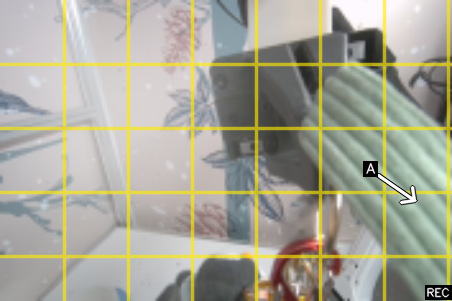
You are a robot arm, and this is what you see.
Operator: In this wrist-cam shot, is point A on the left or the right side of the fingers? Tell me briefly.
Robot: That's right.
